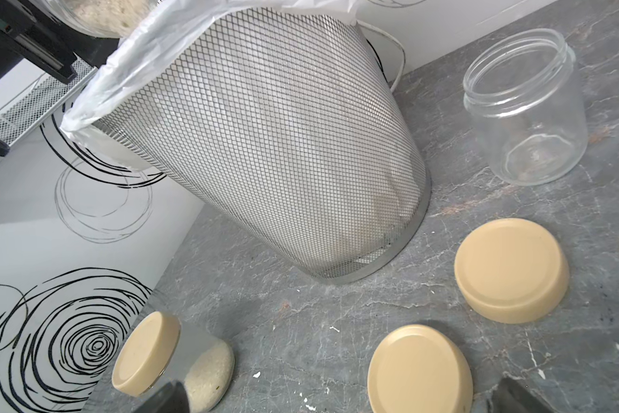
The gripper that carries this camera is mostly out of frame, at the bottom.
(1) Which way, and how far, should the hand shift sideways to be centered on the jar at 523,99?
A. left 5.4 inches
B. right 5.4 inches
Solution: B
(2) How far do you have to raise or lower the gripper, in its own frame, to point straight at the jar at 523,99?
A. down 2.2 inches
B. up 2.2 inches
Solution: B
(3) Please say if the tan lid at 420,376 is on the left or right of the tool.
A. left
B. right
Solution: B
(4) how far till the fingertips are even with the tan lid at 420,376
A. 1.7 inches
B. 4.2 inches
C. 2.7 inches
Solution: B
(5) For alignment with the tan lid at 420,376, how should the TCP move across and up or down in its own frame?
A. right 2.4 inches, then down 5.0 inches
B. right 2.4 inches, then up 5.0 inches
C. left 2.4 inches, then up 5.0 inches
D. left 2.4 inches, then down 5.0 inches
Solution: A
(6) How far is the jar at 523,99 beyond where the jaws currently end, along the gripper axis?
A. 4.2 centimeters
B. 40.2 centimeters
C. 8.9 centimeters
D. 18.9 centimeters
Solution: D
